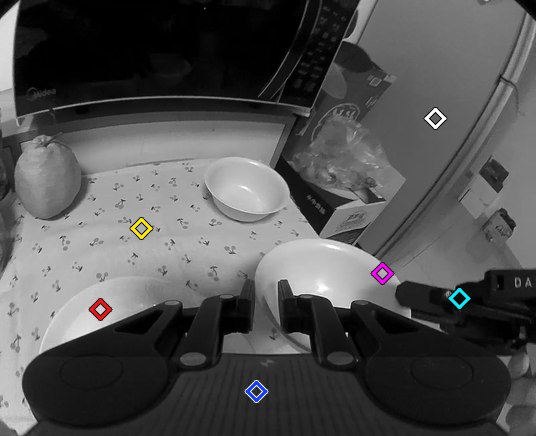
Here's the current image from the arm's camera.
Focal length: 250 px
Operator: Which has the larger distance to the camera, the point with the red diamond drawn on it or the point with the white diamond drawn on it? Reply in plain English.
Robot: Comparing the point with the red diamond drawn on it with the point with the white diamond drawn on it, the object at greater depth is the point with the white diamond drawn on it.
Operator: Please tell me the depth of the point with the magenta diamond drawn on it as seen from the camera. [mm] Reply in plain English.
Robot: The point with the magenta diamond drawn on it is at a depth of 184mm.
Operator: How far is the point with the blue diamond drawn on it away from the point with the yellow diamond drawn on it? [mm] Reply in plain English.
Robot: The point with the blue diamond drawn on it and the point with the yellow diamond drawn on it sit about 264mm from each other.
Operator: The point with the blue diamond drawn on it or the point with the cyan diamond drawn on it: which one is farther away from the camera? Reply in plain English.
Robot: Ranking the point with the blue diamond drawn on it and the point with the cyan diamond drawn on it by depth, the farther comes out as the point with the cyan diamond drawn on it.
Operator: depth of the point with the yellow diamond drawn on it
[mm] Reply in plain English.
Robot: The picture puts the point with the yellow diamond drawn on it at a depth of 266mm.
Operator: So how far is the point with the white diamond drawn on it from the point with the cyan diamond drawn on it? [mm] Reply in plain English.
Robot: The distance separating the point with the white diamond drawn on it and the point with the cyan diamond drawn on it is roughly 621mm.
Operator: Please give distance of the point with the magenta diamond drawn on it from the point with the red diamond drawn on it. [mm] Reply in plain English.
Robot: The distance separating the point with the magenta diamond drawn on it and the point with the red diamond drawn on it is roughly 233mm.
